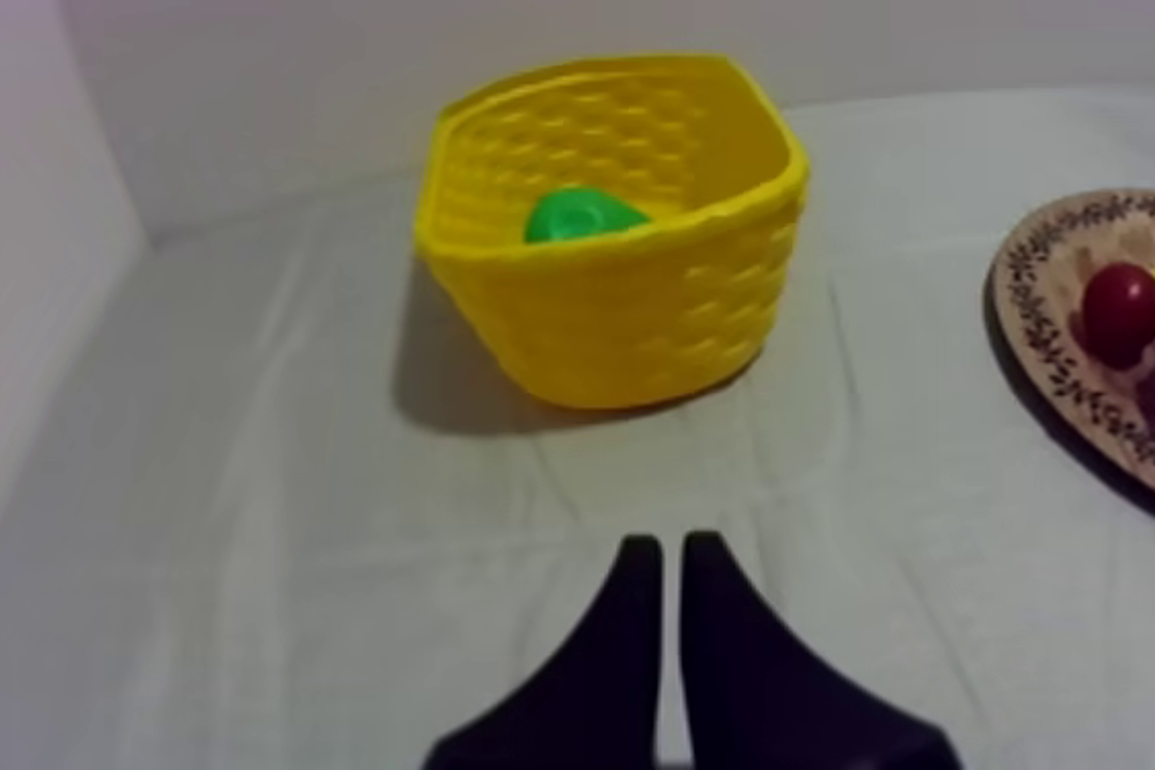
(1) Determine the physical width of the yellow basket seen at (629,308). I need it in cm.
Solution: 18.2 cm
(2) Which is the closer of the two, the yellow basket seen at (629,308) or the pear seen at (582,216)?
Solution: the yellow basket
